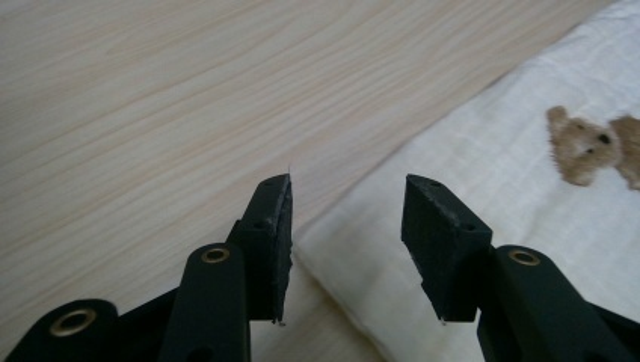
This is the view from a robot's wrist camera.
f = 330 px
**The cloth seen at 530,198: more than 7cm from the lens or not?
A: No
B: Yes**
B

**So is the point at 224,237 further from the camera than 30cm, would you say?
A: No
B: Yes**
A

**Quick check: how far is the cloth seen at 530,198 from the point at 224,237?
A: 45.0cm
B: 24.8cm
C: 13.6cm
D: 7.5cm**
C

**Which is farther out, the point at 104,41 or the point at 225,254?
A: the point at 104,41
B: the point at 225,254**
A

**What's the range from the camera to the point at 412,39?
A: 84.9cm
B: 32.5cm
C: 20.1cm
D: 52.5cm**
C

